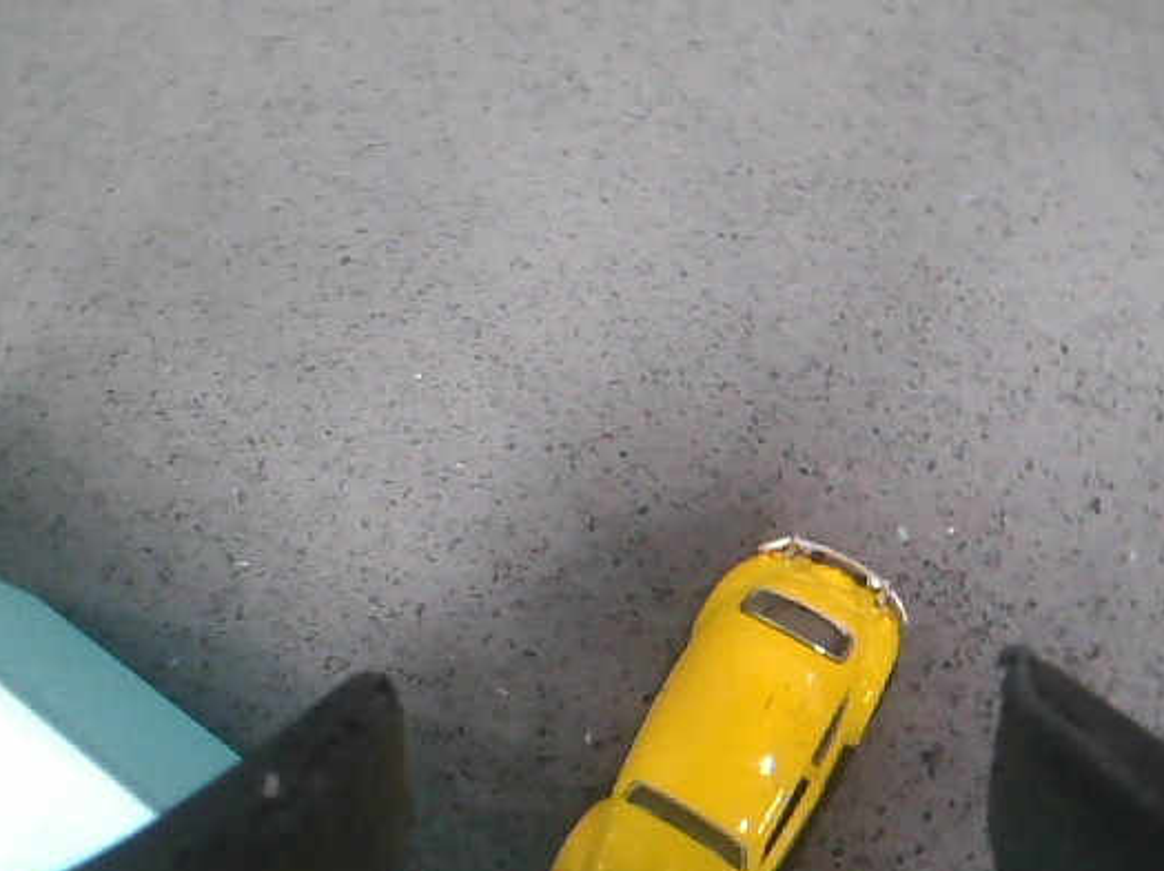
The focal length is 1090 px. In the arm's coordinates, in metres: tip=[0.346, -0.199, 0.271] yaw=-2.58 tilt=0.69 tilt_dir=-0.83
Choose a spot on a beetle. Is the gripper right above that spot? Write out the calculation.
Beetle: pixel (732, 776)
Spot straight below the gripper: (745, 823)
Gap right in the picture ≈ -0.004 m
Gap up in the picture ≈ 0.009 m
Picture right, in the arm's axes = (cos(yaw), sin(yaw)) = (cos(-2.58), sin(-2.58)) = (-0.846, -0.533)
Picture up, in the arm's axes = (-sin(yaw), cos(yaw)) = (0.533, -0.846)
Move = gap right × picture right + gap up × picture up = -0.004 × (-0.846, -0.533) + 0.009 × (0.533, -0.846) = (0.008, -0.005) m
Goal = tip + move = (0.346, -0.199) + (0.008, -0.005) = (0.354, -0.204) m
Distance to move = √(0.008² + (-0.005)²) = 0.009 m
Lined up (within 0.02 m)? 0.009 < 0.02, so yes
